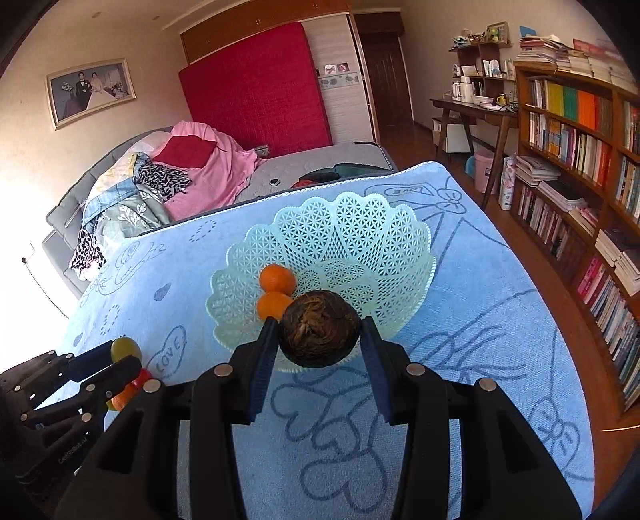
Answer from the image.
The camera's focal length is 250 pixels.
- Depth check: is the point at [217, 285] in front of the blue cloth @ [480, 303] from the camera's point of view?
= no
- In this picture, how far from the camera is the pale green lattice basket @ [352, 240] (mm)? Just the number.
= 291
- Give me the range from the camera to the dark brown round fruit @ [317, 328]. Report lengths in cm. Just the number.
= 10.9
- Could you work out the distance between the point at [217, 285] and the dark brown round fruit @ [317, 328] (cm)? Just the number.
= 16.8
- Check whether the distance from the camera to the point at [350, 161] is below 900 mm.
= no
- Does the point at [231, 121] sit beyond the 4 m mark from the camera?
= no
